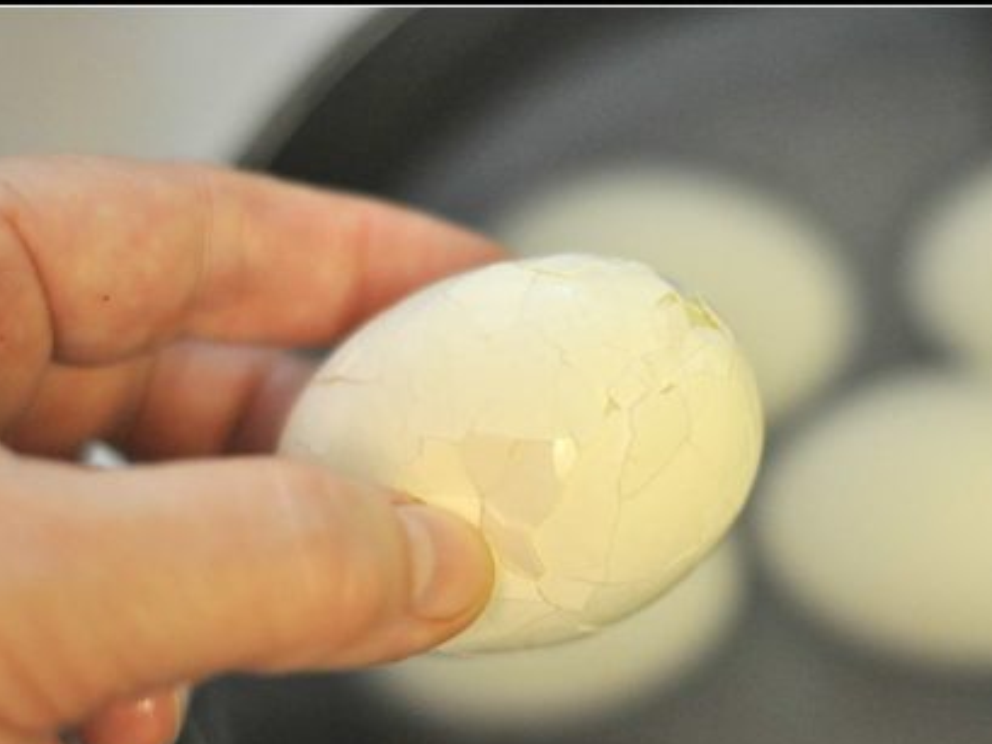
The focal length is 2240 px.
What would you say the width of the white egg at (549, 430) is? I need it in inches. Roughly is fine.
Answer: The white egg at (549, 430): about 2 in.
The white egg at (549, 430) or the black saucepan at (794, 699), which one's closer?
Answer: That's the white egg.
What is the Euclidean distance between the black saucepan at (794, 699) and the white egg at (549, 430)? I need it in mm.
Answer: About 89 mm apart.
